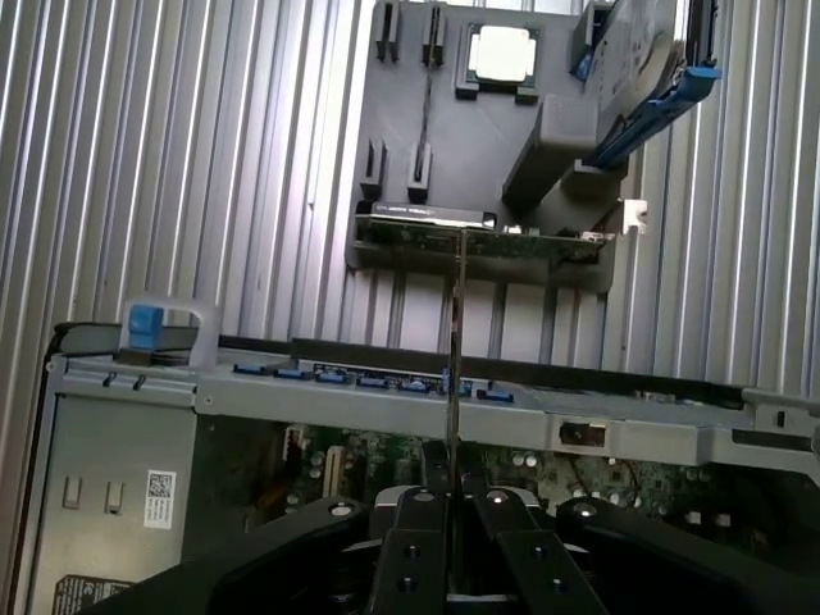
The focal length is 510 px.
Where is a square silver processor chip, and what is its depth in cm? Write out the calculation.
Location: (502, 51)
Edges: (469, 51), (534, 57)
Span in the image = √((534 − 469)² + (57 − 51)²) = 65 px
Actual span ≈ 5.0 cm
Distance from the camera = focal length × actual span / span in the image = 510 × 5.0 / 65 = 39.2 cm
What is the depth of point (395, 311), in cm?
39.3
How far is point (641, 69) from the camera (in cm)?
28.2
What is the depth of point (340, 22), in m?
0.408
